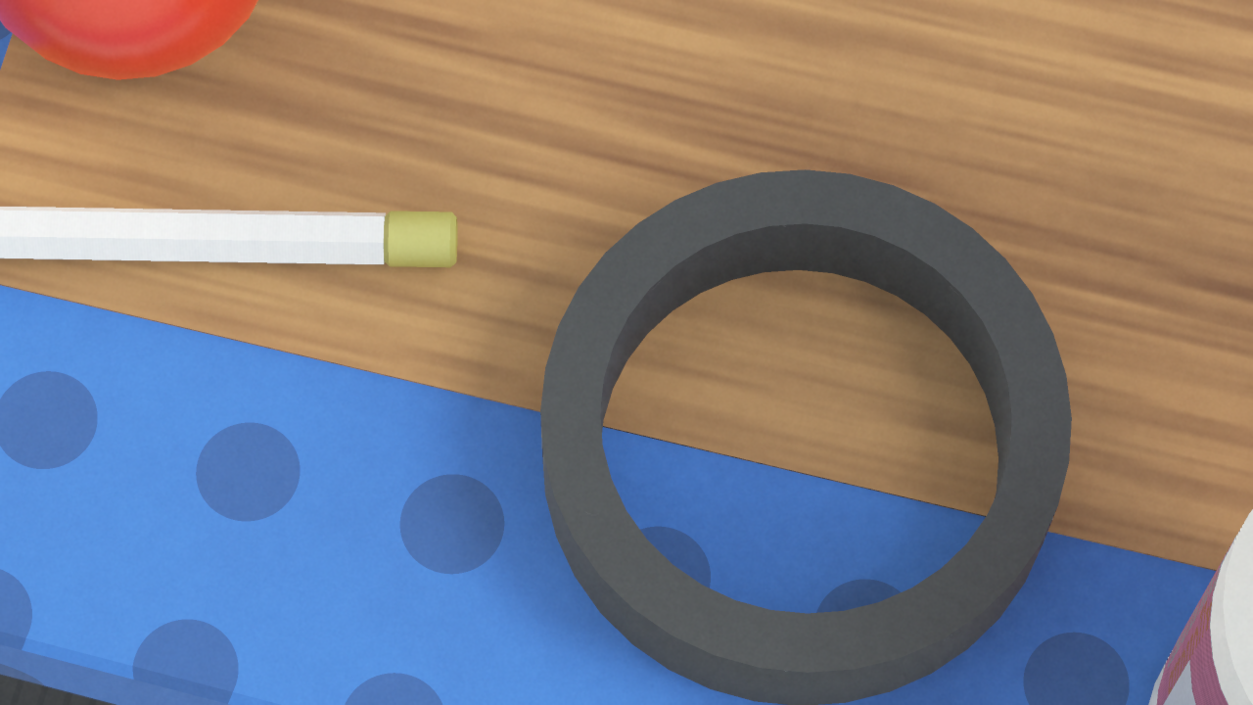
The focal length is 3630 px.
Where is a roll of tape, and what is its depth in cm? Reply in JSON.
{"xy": [880, 256], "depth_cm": 68.9}
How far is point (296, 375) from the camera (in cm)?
69.7
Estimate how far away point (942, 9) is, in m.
0.72
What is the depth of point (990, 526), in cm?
66.2
